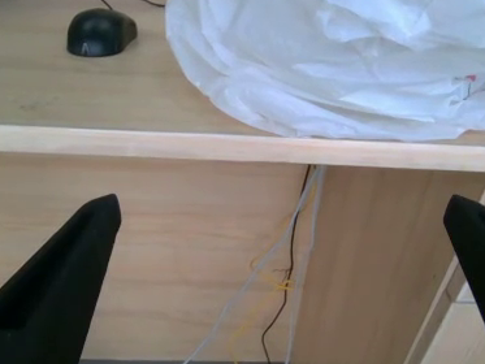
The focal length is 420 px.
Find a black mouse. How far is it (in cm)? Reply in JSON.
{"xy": [103, 29], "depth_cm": 37.5}
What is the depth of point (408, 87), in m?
0.24
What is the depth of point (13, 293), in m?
0.09
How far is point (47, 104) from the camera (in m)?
0.29
